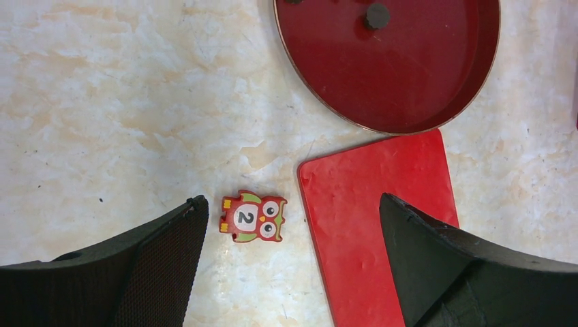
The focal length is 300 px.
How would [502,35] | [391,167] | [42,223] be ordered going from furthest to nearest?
[502,35]
[391,167]
[42,223]

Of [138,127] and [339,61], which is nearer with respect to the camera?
[138,127]

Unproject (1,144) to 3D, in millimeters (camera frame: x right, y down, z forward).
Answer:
(-273, -17, 272)

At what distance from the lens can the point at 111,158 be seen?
11.64 inches

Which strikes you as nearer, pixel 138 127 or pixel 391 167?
pixel 138 127

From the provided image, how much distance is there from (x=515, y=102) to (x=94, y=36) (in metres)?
0.542

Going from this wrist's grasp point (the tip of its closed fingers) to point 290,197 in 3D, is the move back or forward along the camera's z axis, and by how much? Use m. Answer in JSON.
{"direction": "forward", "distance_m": 0.196}

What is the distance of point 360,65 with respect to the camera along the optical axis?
1.174 feet

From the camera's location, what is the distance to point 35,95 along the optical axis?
0.277m

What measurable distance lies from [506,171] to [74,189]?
0.548m

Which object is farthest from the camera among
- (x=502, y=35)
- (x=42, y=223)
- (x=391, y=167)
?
(x=502, y=35)

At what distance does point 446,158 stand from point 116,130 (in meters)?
0.394

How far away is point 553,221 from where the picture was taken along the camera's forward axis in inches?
17.94

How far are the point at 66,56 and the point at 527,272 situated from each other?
37.0 centimetres

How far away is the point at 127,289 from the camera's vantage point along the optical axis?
76 mm

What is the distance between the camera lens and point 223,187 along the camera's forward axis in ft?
1.067

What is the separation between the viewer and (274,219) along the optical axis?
0.323 metres

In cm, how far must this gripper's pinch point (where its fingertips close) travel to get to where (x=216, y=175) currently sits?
19.3

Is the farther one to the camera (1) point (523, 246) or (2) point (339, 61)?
(1) point (523, 246)

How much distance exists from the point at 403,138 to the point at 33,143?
398 millimetres

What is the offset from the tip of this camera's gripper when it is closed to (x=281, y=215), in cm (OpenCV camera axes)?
(-1.3, 3.8, 17.7)

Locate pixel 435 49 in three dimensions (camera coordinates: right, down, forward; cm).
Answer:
(18.6, -15.0, 38.4)

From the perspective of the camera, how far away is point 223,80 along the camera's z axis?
12.63 inches

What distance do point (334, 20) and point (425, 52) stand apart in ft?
0.428

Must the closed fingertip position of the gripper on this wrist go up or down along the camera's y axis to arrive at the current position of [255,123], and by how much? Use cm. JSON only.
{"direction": "up", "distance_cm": 6.4}

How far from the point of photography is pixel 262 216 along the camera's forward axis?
1.047 ft

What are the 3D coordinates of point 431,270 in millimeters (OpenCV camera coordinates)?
(44, 34, 93)
